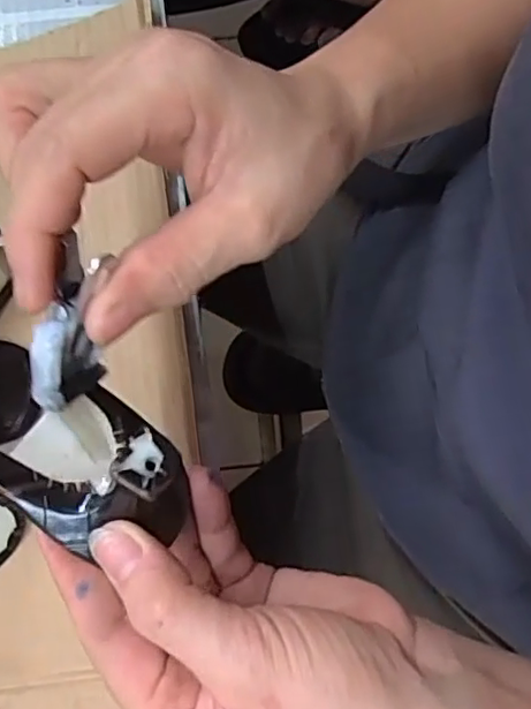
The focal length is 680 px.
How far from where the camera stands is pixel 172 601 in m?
0.197

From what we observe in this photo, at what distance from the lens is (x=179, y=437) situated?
297 millimetres

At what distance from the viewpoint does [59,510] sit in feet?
0.688

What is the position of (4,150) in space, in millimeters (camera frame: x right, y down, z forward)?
(-83, -65, 206)

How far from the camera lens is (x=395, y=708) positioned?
20.3 cm

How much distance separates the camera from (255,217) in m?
0.204

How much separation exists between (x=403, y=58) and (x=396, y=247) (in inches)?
4.97

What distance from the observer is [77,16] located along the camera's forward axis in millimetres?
343

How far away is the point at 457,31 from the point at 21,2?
0.748ft

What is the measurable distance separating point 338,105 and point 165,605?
169 millimetres

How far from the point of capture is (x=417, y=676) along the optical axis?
0.215 meters

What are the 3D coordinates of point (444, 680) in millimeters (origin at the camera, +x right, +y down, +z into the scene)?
(55, 101, 220)

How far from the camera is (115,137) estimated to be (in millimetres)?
181

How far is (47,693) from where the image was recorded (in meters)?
0.282

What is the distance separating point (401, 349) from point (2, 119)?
21.2cm

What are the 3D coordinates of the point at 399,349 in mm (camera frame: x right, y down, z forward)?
(65, -3, 339)

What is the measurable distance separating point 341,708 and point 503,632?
20.8 cm
